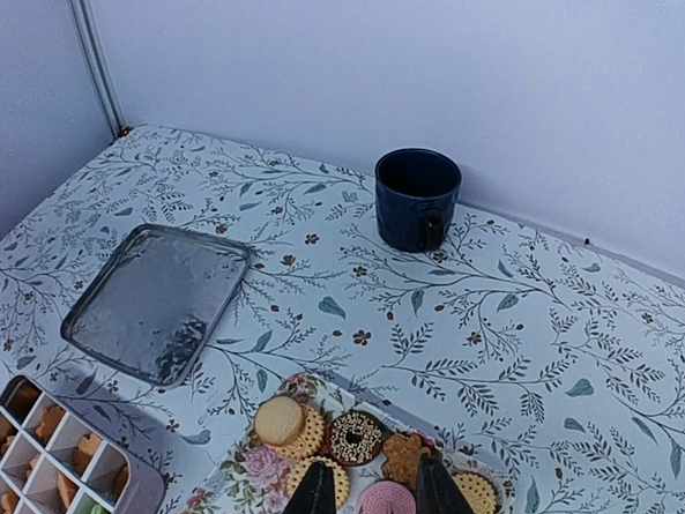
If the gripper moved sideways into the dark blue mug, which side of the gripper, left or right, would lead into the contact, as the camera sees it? right
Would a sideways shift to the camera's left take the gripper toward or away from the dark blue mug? away from
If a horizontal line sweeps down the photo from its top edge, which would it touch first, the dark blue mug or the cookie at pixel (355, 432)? the dark blue mug
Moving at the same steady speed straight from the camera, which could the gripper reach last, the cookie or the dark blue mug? the dark blue mug
